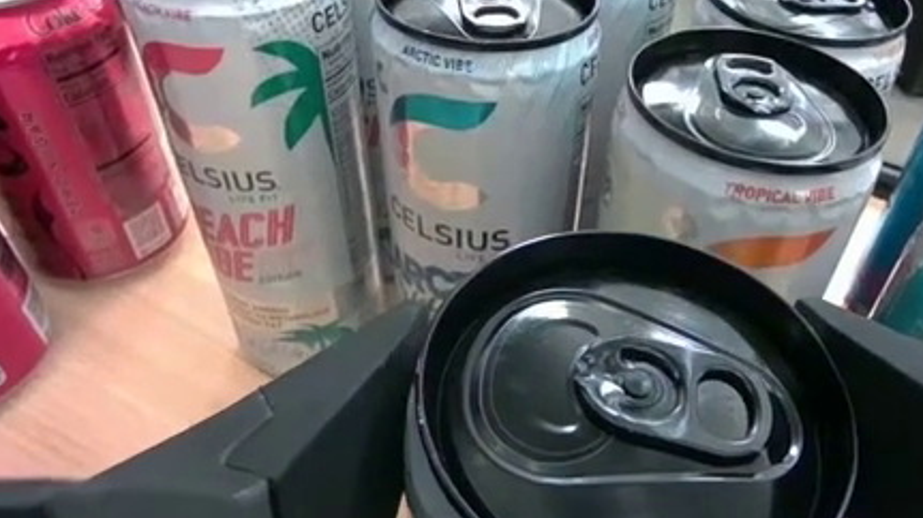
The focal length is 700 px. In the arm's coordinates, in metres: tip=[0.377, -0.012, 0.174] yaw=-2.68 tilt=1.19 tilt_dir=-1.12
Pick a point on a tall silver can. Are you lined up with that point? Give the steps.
Tall silver can: at (630, 397)
Spot straight below the gripper: (629, 335)
Error right in the image ~ -0.002 m
Error up in the image ~ -0.020 m
Image right, in the arm's axes = (cos(yaw), sin(yaw)) = (cos(-2.68), sin(-2.68)) = (-0.895, -0.445)
Image up, in the arm's axes = (-sin(yaw), cos(yaw)) = (0.445, -0.895)
Move = error right * image right + error up * image up = -0.002 * (-0.895, -0.445) + (-0.020) * (0.445, -0.895) = (-0.007, 0.019) m
New position = tip + move = (0.377, -0.012) + (-0.007, 0.019) = (0.370, 0.007) m
Distance to move = sqrt((-0.007)**2 + 0.019**2) = 0.02025 m
Lined up (within 0.02 m)? 0.02025 >= 0.02, so no
